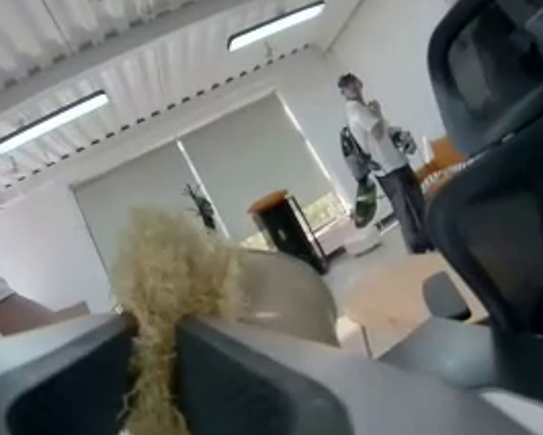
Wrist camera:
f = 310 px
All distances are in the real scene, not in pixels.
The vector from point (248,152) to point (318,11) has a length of 6.3 feet.
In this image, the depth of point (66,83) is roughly 6.0 feet.
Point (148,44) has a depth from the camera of 6.6 feet.
